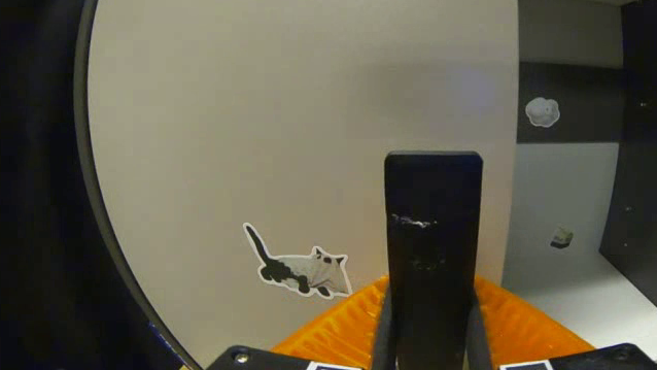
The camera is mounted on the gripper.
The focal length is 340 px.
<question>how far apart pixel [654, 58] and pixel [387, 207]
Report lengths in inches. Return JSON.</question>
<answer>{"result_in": 15.8}</answer>
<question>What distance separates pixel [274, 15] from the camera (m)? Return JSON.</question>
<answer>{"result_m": 0.124}</answer>
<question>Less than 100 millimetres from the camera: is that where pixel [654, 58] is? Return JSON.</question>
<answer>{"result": false}</answer>
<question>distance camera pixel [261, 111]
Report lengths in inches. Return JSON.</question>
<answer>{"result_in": 5.5}</answer>
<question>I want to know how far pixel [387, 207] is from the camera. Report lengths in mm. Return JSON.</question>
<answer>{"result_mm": 104}</answer>
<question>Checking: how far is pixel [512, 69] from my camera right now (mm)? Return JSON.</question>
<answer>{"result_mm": 102}</answer>
